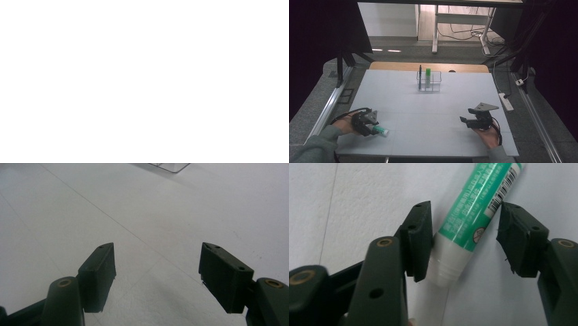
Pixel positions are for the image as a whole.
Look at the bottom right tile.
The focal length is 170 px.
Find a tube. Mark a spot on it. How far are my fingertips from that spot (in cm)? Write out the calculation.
Where the fingertips would meet: pixel (462, 224), depth ~ 10.8 cm
Tube: pixel (479, 212), depth ~ 10.1 cm
Forward = object depth - fingertip depth = 10.1 - 10.8 = -0.7 cm
Right of the fingertips ~ 1.0 cm
Down from the fingertips ~ -0.7 cm
Distance = sqrt(forward**2 + right**2 + down**2) = sqrt((-0.7)**2 + 1.0**2 + (-0.7)**2) = 1.4 cm
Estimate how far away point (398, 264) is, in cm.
6.2
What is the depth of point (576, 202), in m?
0.117
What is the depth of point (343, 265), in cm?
12.0
